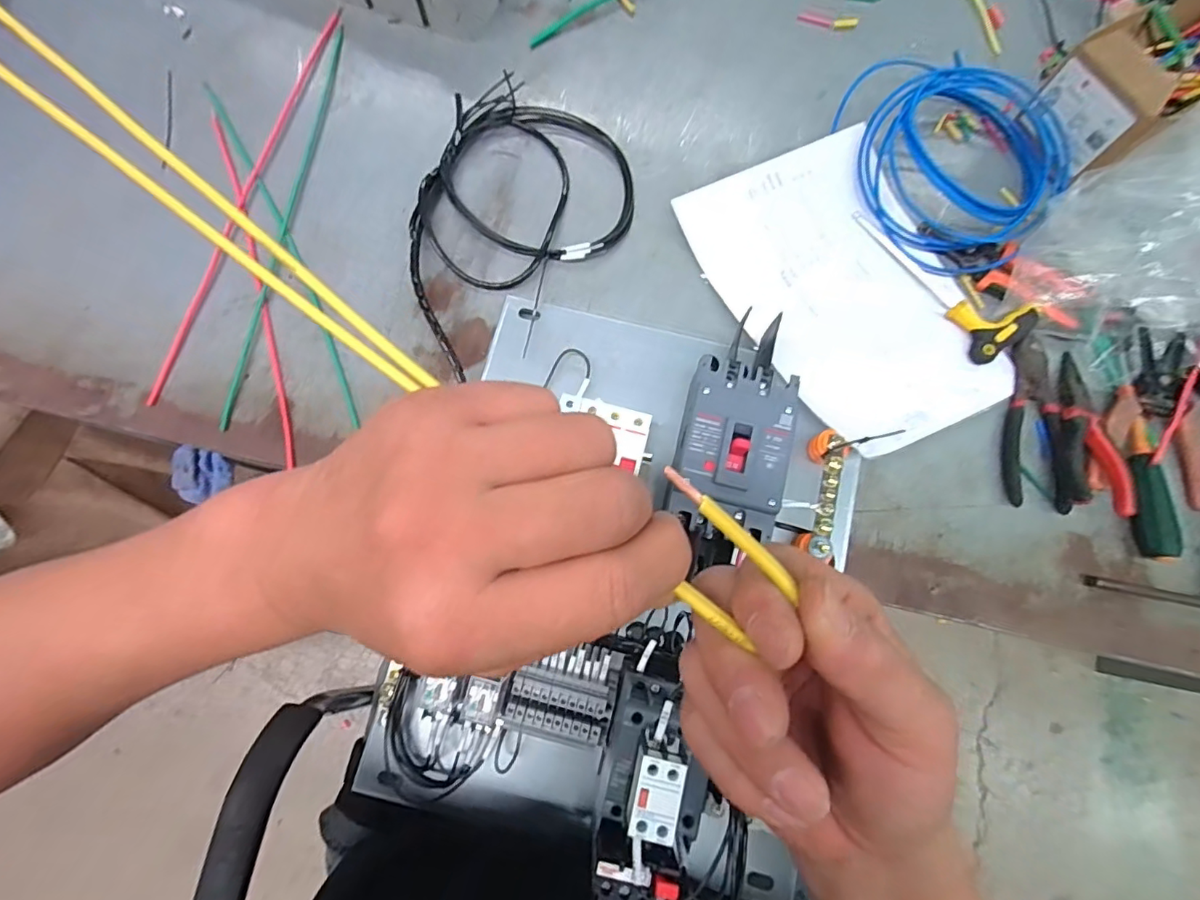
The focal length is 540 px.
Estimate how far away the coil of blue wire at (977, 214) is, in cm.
50.5
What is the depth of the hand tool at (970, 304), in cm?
49.2
